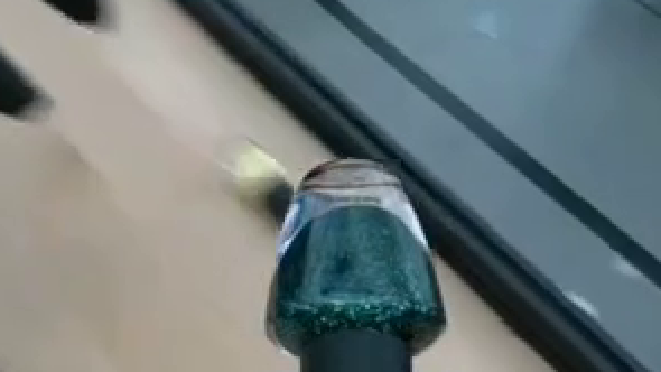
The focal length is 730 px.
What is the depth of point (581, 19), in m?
2.20
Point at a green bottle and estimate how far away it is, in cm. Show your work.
Pixel: (352, 283)
Opposite edges: (279, 258), (432, 255)
Size in the image = sqrt((432 - 279)^2 + (258 - 255)^2) = 153 px
Real size ≈ 2.3 cm
Distance = focal length * real size / size in the image = 730 * 2.3 / 153 = 11.0 cm
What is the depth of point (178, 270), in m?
0.32
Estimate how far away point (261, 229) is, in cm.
34.2
